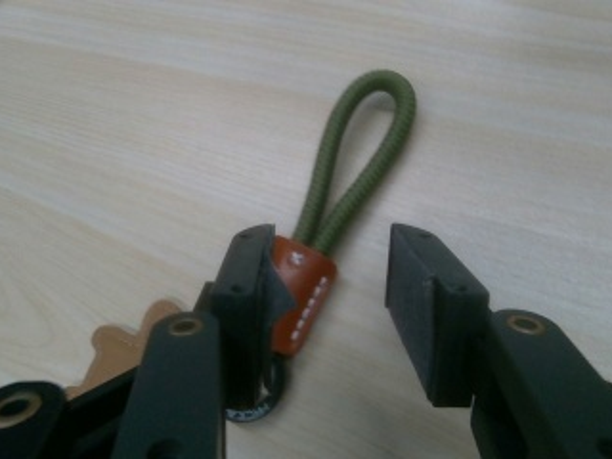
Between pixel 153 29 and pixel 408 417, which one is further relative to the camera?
pixel 153 29

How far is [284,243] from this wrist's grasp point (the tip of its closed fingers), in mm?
24

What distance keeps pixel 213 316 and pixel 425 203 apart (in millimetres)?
89

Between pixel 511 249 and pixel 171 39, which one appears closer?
pixel 511 249

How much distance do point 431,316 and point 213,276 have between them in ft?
0.31

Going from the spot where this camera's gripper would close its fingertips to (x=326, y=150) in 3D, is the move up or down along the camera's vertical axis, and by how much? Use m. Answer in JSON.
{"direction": "up", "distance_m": 0.034}

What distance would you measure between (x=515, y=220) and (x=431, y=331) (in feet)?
0.23

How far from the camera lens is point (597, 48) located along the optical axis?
0.449 ft

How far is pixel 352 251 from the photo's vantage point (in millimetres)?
139

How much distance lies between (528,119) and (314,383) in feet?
0.36

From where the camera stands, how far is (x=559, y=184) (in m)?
0.13

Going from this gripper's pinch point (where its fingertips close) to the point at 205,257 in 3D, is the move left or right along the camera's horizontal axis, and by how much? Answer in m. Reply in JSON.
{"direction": "left", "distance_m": 0.043}

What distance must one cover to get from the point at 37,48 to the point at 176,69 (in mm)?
97

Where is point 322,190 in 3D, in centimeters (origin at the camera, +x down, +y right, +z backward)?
(-1.3, 0.5, -14.0)

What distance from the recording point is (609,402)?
54mm

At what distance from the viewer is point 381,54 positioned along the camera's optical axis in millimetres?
159

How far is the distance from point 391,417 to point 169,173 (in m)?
0.12

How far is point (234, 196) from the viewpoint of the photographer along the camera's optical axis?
158 millimetres

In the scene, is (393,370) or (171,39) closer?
(393,370)

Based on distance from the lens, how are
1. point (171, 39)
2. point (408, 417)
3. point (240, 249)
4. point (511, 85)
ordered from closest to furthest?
point (240, 249) → point (408, 417) → point (511, 85) → point (171, 39)

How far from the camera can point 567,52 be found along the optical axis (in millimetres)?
139

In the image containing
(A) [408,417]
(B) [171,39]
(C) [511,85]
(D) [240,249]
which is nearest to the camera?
(D) [240,249]

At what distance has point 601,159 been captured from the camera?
0.416 feet

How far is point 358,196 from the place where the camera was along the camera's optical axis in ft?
0.45

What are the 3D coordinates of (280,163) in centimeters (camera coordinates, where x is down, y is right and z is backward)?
(-2.5, -1.0, -15.7)

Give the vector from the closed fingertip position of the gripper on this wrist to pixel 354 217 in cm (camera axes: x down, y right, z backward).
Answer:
(-1.1, 1.1, -3.0)

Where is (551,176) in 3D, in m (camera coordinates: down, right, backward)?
(-0.016, 0.075, -0.129)
